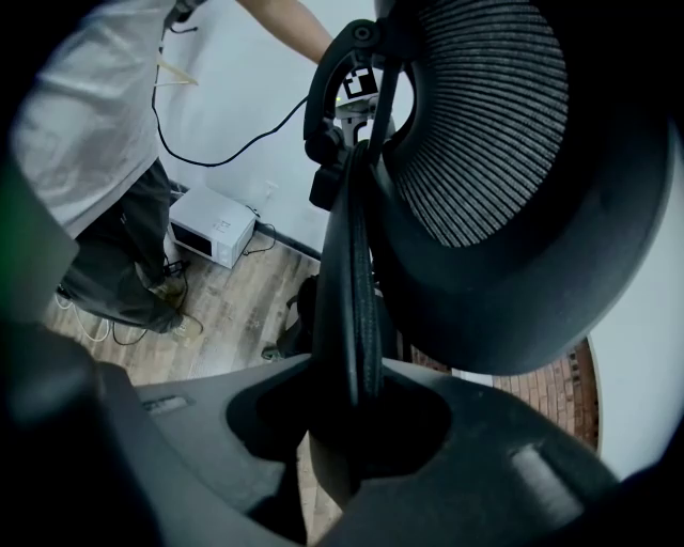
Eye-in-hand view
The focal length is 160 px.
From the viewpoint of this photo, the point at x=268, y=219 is 1088 mm away.
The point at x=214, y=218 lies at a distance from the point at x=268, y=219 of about 395 mm.
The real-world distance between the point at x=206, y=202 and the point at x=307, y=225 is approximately 678 mm.
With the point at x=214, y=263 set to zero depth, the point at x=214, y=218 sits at -143 mm.
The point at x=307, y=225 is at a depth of 1126 mm.
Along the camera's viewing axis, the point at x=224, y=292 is 870 mm out.
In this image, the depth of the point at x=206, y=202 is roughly 758 mm.
